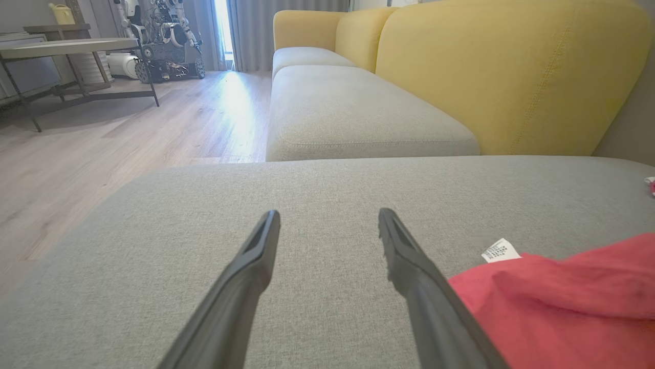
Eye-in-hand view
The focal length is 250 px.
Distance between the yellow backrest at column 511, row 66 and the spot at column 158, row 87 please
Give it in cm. ~292 centimeters
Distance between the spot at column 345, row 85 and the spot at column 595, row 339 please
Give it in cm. ~99 centimeters
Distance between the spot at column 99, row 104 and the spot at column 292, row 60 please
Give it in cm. ~159 centimeters
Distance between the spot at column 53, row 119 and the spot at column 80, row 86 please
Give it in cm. ~56 centimeters
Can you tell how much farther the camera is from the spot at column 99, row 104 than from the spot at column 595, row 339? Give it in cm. ~173 centimeters
